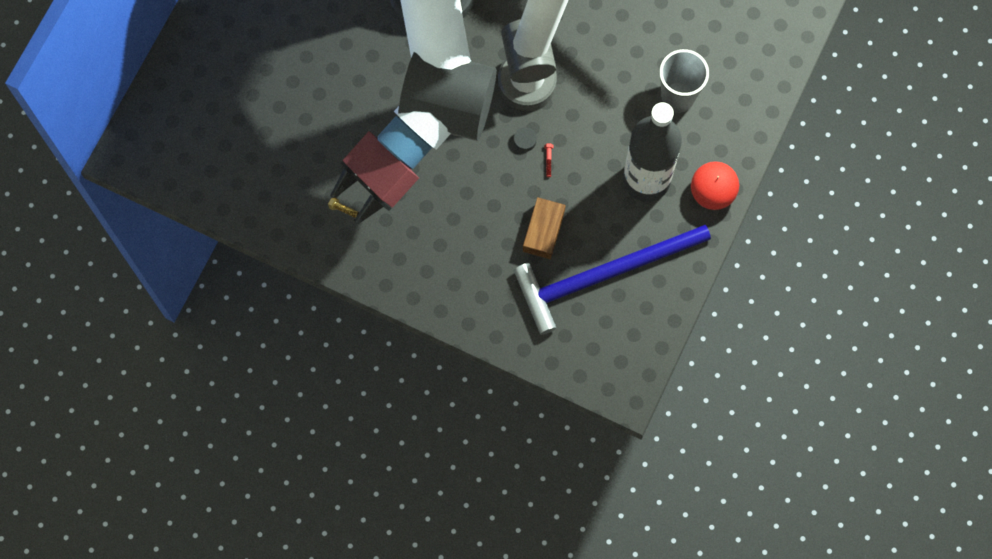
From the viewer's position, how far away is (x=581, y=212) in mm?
3009

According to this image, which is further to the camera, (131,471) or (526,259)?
(131,471)

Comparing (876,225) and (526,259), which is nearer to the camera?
(526,259)

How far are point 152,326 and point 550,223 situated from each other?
1258mm

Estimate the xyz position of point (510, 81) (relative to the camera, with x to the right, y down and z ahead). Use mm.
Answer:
(23, -314, 3030)

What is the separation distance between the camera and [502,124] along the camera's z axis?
3.049m

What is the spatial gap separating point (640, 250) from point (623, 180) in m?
0.125

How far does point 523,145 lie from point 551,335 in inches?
12.23

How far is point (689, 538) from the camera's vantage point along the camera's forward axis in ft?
12.509

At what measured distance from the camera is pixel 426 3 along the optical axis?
8.938ft

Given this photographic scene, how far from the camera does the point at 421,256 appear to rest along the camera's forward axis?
299.0 centimetres

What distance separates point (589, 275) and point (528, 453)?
0.974m

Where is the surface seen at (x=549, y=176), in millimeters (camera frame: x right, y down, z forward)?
(85, -163, 3017)

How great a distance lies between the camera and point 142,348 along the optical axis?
391.7 centimetres

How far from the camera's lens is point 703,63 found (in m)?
2.963

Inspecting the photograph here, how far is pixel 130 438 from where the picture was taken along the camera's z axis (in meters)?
3.867

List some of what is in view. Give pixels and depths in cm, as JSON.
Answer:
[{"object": "cup", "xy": [682, 79], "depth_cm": 304.9}, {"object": "block", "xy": [543, 228], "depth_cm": 296.7}]

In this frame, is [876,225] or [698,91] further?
[876,225]
